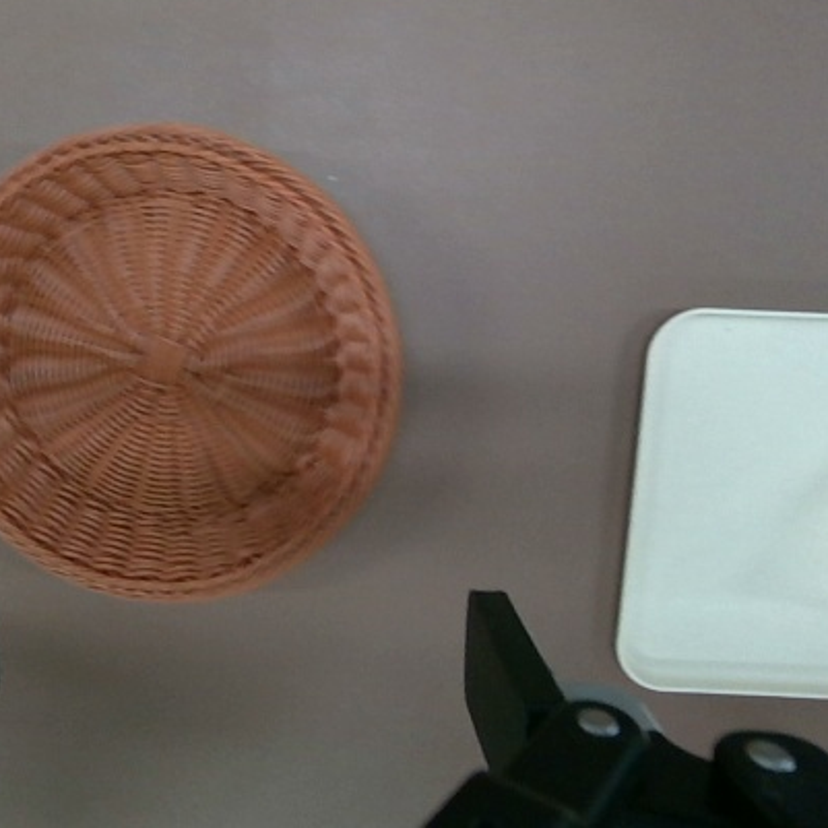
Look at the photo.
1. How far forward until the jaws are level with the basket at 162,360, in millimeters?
approx. 363 millimeters
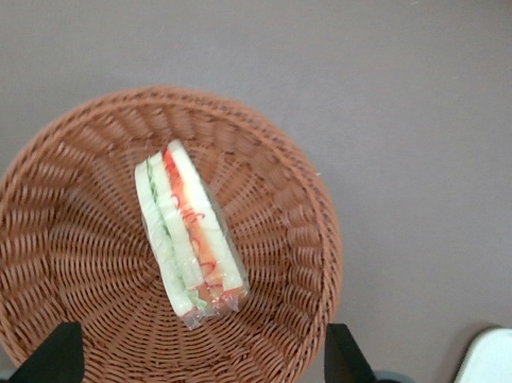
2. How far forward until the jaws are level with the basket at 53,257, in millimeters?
approx. 207 millimeters
